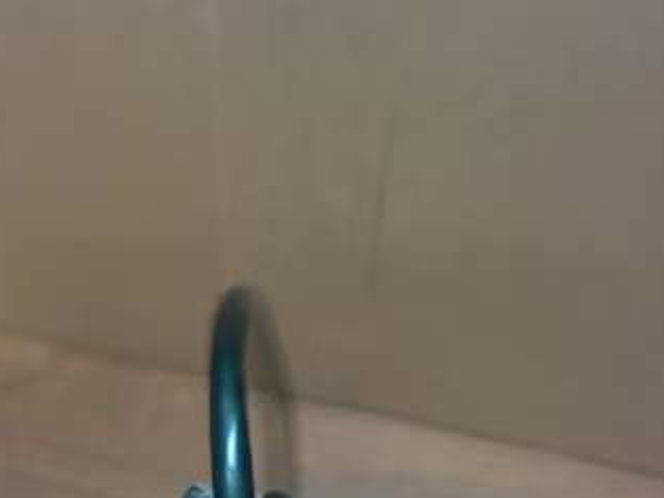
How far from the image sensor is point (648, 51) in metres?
0.447

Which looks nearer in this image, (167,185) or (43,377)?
(167,185)

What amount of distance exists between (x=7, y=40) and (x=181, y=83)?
15.3 centimetres

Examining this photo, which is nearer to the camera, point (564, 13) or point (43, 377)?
point (564, 13)

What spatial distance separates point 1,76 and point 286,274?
307mm

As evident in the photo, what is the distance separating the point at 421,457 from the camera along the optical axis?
0.707m

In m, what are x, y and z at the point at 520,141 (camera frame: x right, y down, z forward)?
(0.131, -0.075, 0.504)

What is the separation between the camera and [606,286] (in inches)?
22.54

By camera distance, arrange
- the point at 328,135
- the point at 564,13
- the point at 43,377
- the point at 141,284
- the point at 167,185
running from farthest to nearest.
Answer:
the point at 43,377 > the point at 141,284 > the point at 167,185 > the point at 328,135 > the point at 564,13

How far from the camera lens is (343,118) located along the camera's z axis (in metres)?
0.522

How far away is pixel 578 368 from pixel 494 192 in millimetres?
208

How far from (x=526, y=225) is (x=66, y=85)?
1.279ft

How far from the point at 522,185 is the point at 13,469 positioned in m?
0.565

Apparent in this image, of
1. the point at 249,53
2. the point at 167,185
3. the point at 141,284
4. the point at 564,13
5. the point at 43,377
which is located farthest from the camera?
the point at 43,377

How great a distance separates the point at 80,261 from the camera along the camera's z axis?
0.695 metres

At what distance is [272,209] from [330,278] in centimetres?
9.0

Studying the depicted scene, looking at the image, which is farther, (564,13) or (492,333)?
(492,333)

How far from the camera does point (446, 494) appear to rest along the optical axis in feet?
2.218

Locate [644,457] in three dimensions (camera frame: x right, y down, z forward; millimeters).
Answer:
(303, 205, 698)

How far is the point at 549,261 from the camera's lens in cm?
56.9

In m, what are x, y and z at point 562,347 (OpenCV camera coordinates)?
(0.201, 0.088, 0.627)

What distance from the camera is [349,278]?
2.065 ft

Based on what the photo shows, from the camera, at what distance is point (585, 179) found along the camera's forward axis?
0.513 meters
